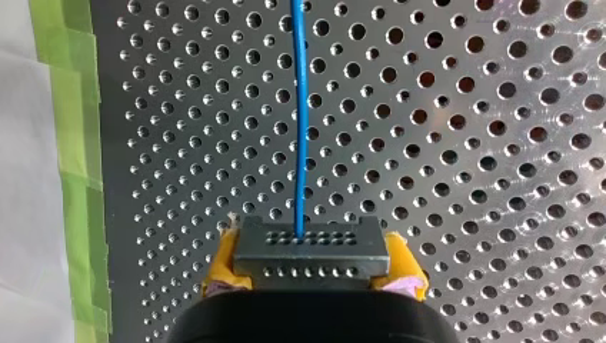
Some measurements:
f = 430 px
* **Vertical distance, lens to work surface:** 24.4 centimeters
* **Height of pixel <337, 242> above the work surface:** 14.3 centimeters
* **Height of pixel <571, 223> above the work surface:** 0.0 centimeters
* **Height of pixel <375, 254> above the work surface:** 14.5 centimeters
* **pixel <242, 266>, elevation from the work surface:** 15.5 centimeters
